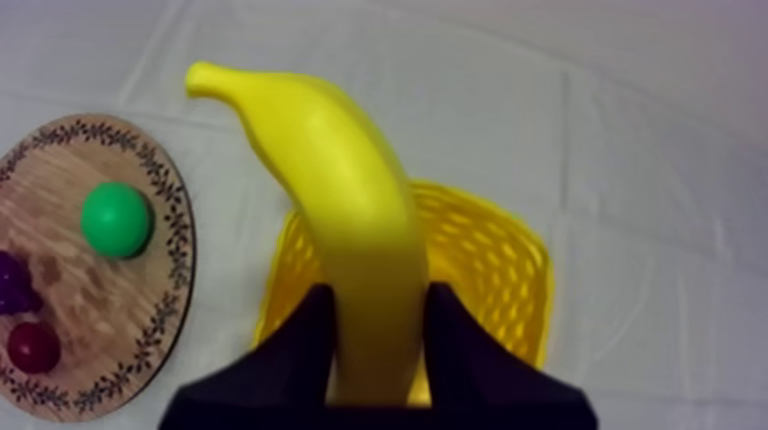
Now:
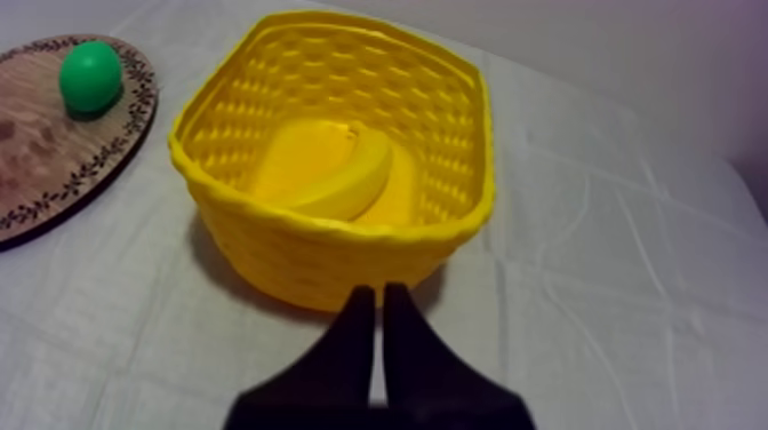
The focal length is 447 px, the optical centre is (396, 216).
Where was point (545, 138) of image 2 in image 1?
[617, 206]
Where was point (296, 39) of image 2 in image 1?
hidden
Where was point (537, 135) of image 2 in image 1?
[609, 203]
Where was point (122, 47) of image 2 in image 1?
[138, 138]
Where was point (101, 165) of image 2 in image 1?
[161, 331]
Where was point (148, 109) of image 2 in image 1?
[187, 248]
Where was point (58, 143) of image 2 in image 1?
[109, 291]
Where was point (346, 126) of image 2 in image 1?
hidden
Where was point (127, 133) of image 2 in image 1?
[175, 286]
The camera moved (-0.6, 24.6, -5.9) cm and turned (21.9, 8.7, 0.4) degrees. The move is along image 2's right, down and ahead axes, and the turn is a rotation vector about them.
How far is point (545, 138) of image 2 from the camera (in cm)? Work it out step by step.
Same point in image 1: (617, 206)
Lens distortion: too large to triangulate
Depth by eye ≈ 49.3 cm
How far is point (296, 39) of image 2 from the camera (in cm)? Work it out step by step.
Same point in image 1: hidden, so can't triangulate
Depth by eye ≈ 33.7 cm
